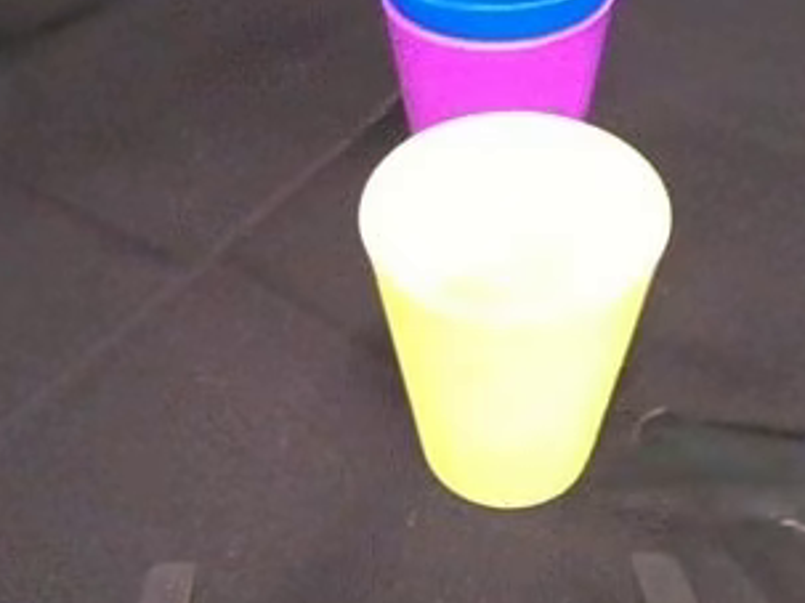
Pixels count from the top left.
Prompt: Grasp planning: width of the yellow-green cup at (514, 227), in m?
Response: 0.057 m

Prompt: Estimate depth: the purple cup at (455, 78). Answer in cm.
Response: 27.3 cm

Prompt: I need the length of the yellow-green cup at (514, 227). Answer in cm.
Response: 9.1 cm

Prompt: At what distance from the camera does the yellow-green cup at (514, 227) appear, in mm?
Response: 251 mm

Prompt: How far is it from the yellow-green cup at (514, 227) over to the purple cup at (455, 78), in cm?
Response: 4.7 cm

